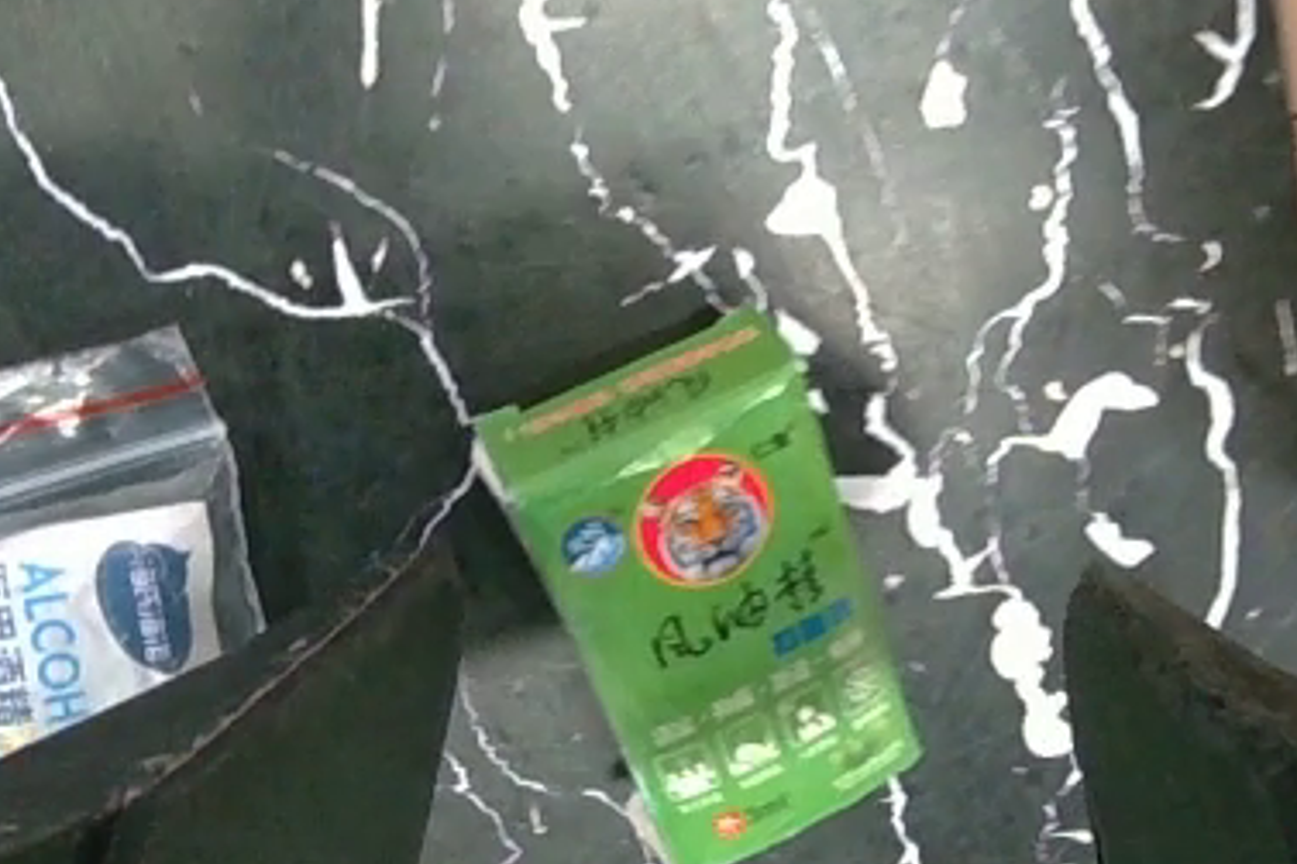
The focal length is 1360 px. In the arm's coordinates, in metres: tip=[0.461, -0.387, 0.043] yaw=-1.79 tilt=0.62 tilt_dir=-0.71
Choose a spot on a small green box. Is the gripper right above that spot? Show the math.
Small green box: pixel (669, 487)
Spot straight below the gripper: (753, 566)
Gap right in the picture: about -0.010 m
Gap up in the picture: about 0.011 m
Picture right, in the arm's axes = (cos(yaw), sin(yaw)) = (cos(-1.79), sin(-1.79)) = (-0.217, -0.976)
Picture up, in the arm's axes = (-sin(yaw), cos(yaw)) = (0.976, -0.217)
Move = gap right * picture right + gap up * picture up = -0.010 * (-0.217, -0.976) + 0.011 * (0.976, -0.217) = (0.013, 0.007) m
Target = tip + move = (0.461, -0.387) + (0.013, 0.007) = (0.474, -0.380) m
Length of the move = sqrt(0.013^2 + 0.007^2) = 0.015 m
Lined up (within 0.02 m)? 0.015 < 0.02, so yes
